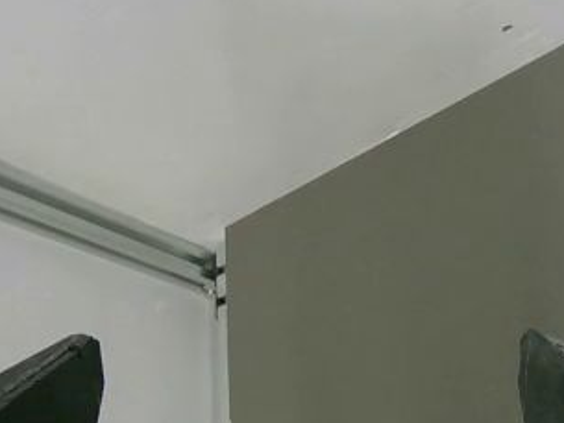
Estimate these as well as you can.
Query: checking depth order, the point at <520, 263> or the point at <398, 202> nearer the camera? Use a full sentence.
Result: Looking at the point at <520, 263> and the point at <398, 202>, the camera sits closer to the point at <520, 263>.
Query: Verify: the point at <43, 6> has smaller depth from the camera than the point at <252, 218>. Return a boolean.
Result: true
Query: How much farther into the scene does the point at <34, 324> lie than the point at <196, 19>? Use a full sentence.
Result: The point at <34, 324> sits deeper in the scene than the point at <196, 19>, by 10cm.
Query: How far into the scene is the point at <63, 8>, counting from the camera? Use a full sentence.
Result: The distance from the camera to the point at <63, 8> is 42cm.
